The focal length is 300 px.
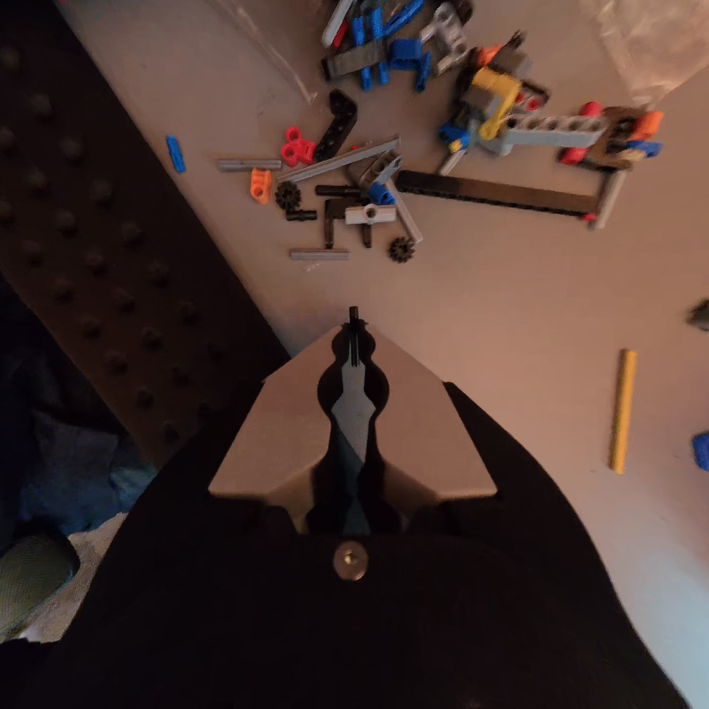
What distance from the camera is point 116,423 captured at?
0.959ft

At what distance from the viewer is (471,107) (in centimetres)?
12.5

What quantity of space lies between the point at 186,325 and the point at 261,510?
4.68 inches

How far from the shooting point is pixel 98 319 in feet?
0.494

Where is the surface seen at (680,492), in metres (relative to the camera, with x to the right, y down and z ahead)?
(0.194, 0.082, 0.176)

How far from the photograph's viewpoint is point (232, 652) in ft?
0.131

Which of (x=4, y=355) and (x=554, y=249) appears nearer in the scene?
(x=554, y=249)

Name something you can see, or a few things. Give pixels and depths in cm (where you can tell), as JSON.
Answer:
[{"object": "thin black axle", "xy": [353, 337]}, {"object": "yellow axle", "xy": [623, 410], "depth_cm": 16.7}, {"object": "black studded mat", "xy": [96, 230], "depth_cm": 14.3}, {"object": "partly built assembly", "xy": [537, 130], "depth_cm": 12.9}]

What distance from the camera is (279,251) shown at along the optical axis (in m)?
0.163

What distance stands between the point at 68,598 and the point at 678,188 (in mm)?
1740

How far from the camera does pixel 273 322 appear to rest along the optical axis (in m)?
0.169

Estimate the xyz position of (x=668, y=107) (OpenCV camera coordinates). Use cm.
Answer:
(15.4, -12.1, 14.6)

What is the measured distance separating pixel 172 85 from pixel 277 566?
215 millimetres

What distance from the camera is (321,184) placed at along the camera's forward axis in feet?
0.514

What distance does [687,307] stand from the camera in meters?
0.161

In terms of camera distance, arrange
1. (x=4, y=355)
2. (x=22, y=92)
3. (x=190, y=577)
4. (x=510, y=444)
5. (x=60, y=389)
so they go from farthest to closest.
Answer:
(x=60, y=389)
(x=4, y=355)
(x=22, y=92)
(x=510, y=444)
(x=190, y=577)

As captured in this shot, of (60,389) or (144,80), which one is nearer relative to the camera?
(144,80)

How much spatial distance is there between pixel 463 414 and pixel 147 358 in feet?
0.505
